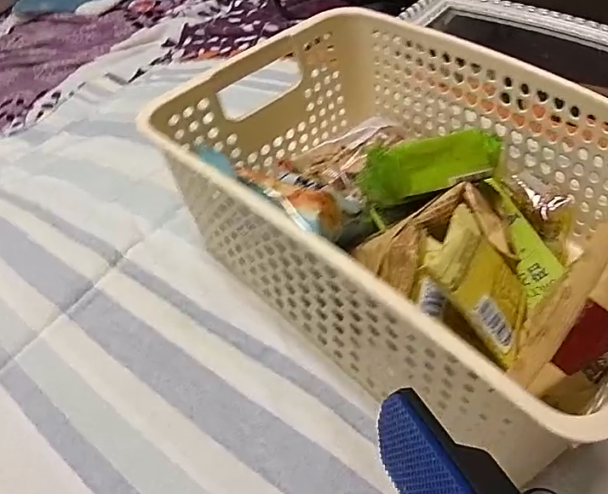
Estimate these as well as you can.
What's the range from the camera to the striped bed cover near column 84, row 457 (centimeters)? 24.6
Which is closest to the camera between pixel column 79, row 374 and pixel column 407, row 427? pixel column 407, row 427
does pixel column 390, row 406 exceed 20 cm in distance from the camera
(Y/N) N
What's the additional depth of pixel column 490, row 38 compared with pixel column 513, row 183 (centimeters)? 24.5
i need the depth for pixel column 318, row 399
Use centimeters. 25.9
